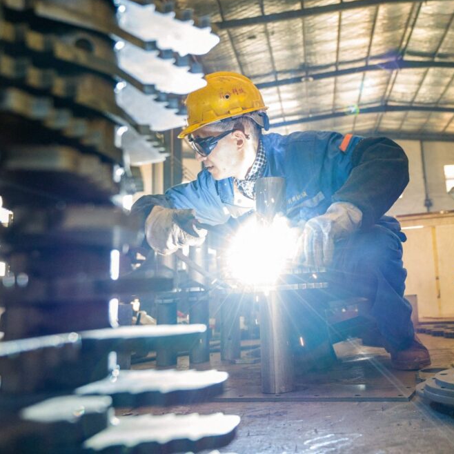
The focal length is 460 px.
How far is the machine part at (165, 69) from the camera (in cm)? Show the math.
Edges: (115, 45), (200, 87)
Physical span ~ 19.0 cm
Span in pixels = sqrt((200 - 115)**2 + (87 - 45)**2) = 95 px
Depth = focal length * physical span / span in pixels = 460 * 19.0 / 95 = 92.0 cm
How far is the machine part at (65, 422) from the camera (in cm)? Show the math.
Edges: (20, 416), (110, 417)
Physical span ~ 13.7 cm
Span in pixels = sqrt((110 - 20)**2 + (417 - 416)**2) = 90 px
Depth = focal length * physical span / span in pixels = 460 * 13.7 / 90 = 70.0 cm
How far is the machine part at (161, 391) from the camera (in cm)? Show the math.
Edges: (75, 392), (225, 383)
Physical span ~ 25.4 cm
Span in pixels = sqrt((225 - 75)**2 + (392 - 383)**2) = 150 px
Depth = focal length * physical span / span in pixels = 460 * 25.4 / 150 = 77.9 cm
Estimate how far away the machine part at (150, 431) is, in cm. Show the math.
Edges: (85, 441), (236, 435)
Physical span ~ 24.9 cm
Span in pixels = sqrt((236 - 85)**2 + (441 - 435)**2) = 151 px
Depth = focal length * physical span / span in pixels = 460 * 24.9 / 151 = 75.9 cm
